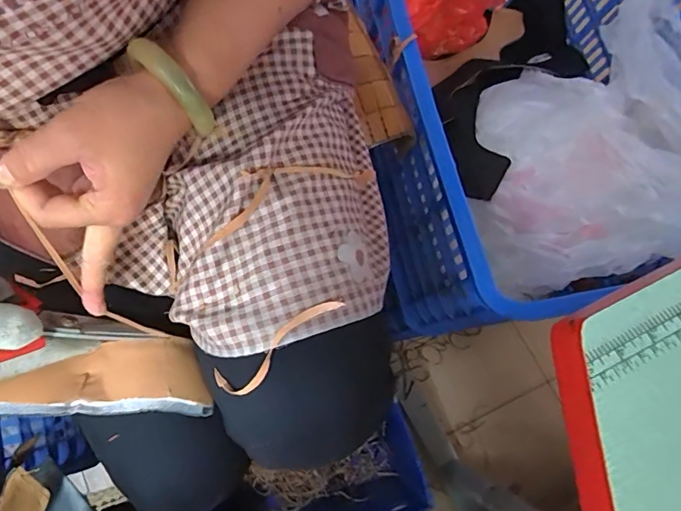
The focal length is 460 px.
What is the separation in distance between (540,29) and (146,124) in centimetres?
84.7

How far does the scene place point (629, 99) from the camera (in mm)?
643

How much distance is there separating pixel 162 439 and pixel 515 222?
51.5cm

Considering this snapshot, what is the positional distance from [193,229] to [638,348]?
1.045 ft

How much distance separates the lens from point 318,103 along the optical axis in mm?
343

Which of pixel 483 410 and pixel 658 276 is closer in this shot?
pixel 658 276

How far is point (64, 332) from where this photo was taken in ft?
0.955

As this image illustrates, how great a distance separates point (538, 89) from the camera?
73.7cm

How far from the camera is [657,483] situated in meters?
0.511

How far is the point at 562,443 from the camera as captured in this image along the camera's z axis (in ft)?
3.406

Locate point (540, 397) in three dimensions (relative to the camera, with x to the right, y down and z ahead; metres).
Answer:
(0.432, 0.316, 1.078)

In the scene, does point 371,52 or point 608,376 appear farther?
point 371,52

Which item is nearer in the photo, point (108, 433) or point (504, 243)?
point (108, 433)

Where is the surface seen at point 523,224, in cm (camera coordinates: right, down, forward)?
(23.3, -4.0, 63.5)

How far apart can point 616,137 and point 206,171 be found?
55.2cm

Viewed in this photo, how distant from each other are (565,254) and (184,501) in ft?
1.694

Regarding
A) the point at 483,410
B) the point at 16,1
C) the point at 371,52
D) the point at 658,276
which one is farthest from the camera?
the point at 483,410

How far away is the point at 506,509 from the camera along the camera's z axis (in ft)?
2.190

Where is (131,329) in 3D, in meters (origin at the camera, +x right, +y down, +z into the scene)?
(-0.157, 0.055, 0.321)

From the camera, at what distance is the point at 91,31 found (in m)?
0.220

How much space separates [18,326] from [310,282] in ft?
0.579

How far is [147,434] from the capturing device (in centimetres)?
32.5

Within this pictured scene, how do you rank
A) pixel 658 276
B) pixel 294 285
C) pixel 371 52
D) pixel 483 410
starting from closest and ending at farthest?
1. pixel 294 285
2. pixel 658 276
3. pixel 371 52
4. pixel 483 410
